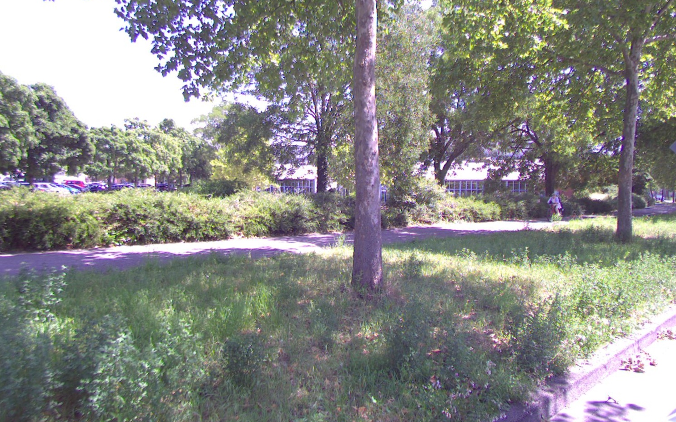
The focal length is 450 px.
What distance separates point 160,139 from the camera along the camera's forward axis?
62609mm

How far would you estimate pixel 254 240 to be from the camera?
12475 mm

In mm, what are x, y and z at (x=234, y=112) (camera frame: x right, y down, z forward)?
(-5418, -4951, 23121)

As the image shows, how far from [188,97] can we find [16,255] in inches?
200

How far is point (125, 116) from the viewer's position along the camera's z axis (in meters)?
62.1

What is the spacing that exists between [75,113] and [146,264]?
37.1m

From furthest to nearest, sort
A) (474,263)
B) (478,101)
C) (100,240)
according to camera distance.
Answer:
1. (478,101)
2. (100,240)
3. (474,263)

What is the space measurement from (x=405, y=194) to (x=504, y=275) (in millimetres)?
10584

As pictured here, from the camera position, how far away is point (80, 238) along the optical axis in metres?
10.2

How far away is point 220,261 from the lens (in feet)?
27.1

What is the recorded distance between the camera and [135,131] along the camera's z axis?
59.9m

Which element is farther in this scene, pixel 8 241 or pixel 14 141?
pixel 14 141

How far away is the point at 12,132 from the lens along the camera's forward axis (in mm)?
32757

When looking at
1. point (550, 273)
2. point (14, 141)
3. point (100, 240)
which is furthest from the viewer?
point (14, 141)

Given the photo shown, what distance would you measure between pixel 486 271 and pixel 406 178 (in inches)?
389

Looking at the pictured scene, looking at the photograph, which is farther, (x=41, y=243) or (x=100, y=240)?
(x=100, y=240)

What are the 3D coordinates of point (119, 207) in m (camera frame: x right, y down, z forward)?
(-5.52, -0.09, 11.15)

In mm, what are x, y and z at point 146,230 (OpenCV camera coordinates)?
(-4796, 486, 11078)

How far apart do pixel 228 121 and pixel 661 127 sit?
33615 millimetres

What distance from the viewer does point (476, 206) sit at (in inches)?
894

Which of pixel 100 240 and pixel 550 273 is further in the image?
pixel 100 240

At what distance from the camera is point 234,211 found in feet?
42.8

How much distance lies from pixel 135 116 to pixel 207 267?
2455 inches
